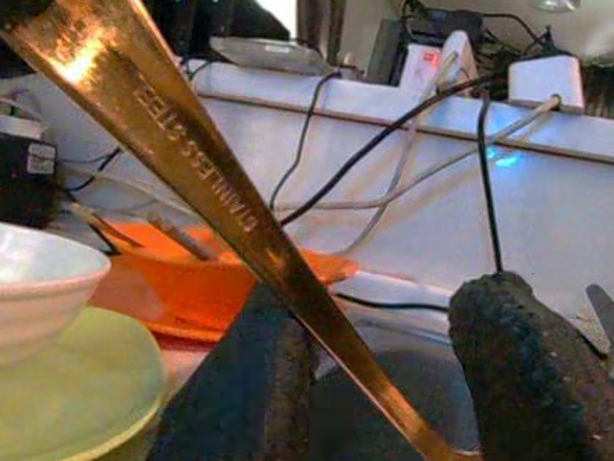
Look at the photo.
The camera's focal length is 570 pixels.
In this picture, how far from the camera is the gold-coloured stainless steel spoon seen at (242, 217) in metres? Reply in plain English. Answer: The gold-coloured stainless steel spoon seen at (242, 217) sits 0.082 meters from the camera.
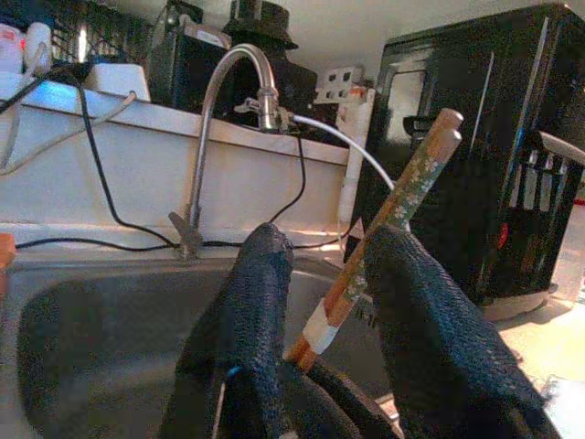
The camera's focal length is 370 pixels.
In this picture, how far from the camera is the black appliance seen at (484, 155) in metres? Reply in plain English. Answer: The black appliance seen at (484, 155) sits 0.542 meters from the camera.
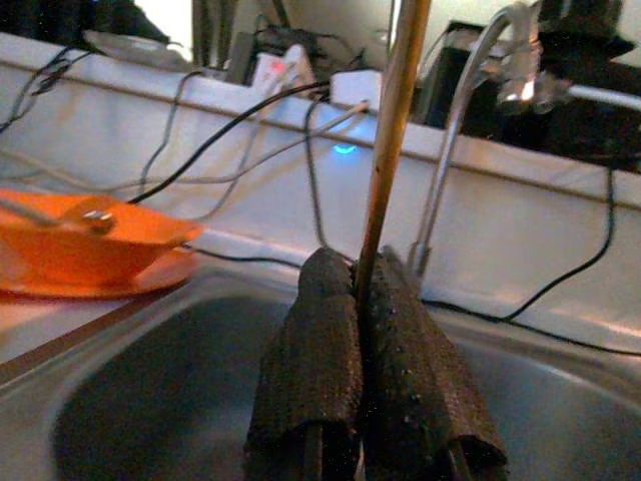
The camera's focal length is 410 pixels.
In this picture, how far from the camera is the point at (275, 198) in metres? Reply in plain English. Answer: The point at (275, 198) sits 0.546 meters from the camera.
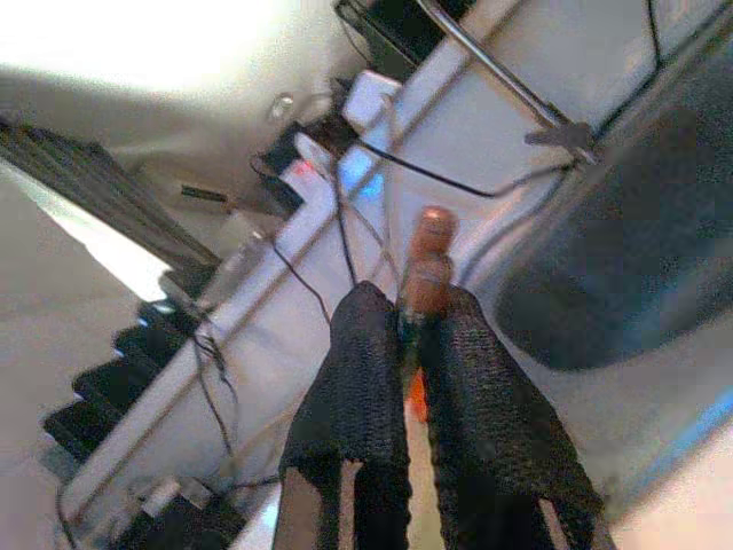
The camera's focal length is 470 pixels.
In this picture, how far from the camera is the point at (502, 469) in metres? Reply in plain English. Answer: The point at (502, 469) sits 0.057 meters from the camera.
